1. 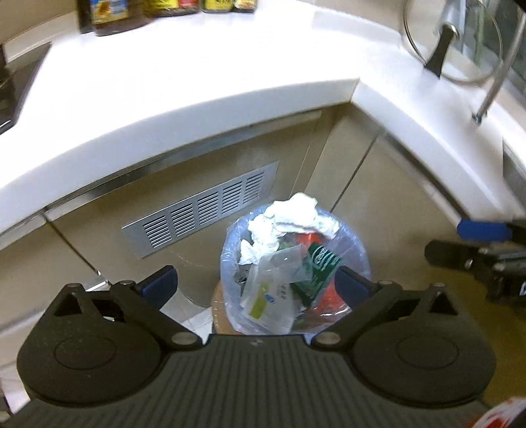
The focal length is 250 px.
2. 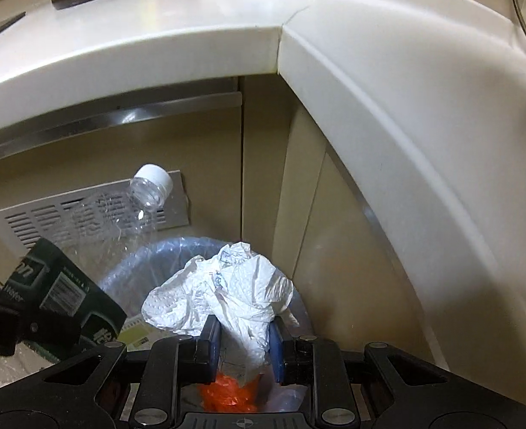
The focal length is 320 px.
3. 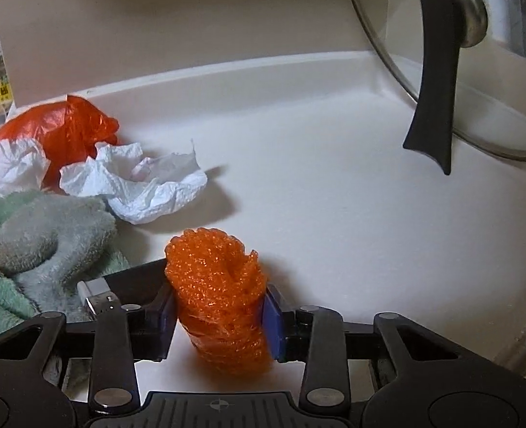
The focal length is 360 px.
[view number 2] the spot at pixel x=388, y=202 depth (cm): 12.1
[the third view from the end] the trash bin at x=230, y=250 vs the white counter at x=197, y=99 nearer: white counter
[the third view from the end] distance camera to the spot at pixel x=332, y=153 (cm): 38.5
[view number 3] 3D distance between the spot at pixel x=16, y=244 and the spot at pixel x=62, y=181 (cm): 6.4
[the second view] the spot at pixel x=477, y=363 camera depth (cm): 7.7
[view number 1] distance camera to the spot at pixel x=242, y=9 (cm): 43.2
